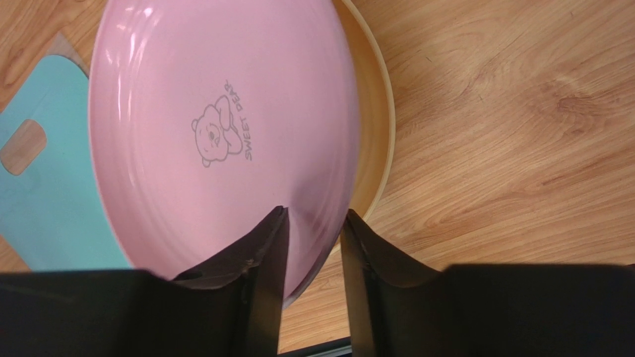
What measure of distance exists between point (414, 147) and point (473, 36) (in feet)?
0.243

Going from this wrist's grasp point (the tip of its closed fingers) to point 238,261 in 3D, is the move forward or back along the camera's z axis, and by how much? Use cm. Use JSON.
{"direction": "back", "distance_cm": 6.5}

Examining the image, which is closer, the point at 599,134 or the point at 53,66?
the point at 599,134

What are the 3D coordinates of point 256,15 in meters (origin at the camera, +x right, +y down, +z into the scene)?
(-0.026, -0.074, 0.145)

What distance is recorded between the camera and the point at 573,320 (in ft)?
0.101

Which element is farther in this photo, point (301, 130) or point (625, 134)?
point (625, 134)

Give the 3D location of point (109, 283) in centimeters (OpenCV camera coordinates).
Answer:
(-2.2, 1.1, 3.4)

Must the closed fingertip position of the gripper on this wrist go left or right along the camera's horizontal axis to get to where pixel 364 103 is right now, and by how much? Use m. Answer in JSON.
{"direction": "right", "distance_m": 0.034}

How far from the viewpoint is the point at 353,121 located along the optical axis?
121 mm

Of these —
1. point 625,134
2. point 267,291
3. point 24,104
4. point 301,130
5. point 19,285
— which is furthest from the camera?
point 24,104

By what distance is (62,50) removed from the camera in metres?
0.269

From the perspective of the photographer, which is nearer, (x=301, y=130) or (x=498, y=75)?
(x=301, y=130)

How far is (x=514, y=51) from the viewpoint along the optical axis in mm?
185

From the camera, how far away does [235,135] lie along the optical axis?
6.66 inches

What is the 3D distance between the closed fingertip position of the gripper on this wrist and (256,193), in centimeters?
3.6

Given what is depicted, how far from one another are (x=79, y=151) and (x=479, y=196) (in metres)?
0.349

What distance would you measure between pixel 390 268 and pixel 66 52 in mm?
326

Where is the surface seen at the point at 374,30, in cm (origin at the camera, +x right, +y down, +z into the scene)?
(3.9, -9.3, 20.1)

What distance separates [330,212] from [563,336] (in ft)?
0.338

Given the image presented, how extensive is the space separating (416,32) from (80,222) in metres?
0.364

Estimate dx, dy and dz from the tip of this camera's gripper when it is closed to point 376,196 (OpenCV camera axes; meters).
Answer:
(0.044, -0.004, 0.074)

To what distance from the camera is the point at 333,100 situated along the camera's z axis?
0.417ft

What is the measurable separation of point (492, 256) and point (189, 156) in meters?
0.216

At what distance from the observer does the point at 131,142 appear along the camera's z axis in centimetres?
20.6

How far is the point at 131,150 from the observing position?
0.680 feet

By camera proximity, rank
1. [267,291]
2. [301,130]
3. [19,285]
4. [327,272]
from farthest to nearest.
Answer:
[327,272], [301,130], [267,291], [19,285]

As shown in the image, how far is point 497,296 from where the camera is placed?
1.27 inches
